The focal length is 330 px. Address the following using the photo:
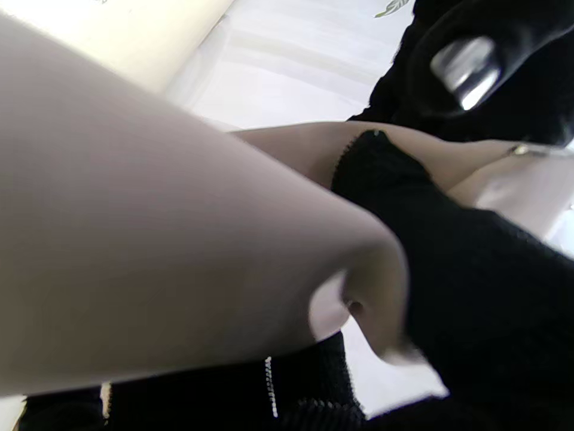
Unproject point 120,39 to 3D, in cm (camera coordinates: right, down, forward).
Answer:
(-19.0, -20.1, 35.1)

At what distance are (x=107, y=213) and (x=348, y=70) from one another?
658 mm

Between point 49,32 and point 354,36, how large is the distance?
0.573 m

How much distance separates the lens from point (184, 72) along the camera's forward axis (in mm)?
577

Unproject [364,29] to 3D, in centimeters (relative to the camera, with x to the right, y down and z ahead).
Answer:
(15.5, -37.8, 68.4)

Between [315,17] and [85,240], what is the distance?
2.495ft

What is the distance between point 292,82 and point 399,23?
0.289 metres

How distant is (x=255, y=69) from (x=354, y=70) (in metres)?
0.188

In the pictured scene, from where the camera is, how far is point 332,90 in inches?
24.04

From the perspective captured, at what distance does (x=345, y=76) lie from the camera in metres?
0.629

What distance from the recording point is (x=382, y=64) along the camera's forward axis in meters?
0.653

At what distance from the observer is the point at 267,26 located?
2.170ft

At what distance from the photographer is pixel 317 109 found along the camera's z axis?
0.587m

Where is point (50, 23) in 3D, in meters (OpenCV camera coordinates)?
(-0.197, -0.160, 0.248)

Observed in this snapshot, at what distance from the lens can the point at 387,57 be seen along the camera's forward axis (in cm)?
66.2

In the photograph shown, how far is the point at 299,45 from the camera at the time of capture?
2.115 feet

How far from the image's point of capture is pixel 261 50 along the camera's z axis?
63.3cm
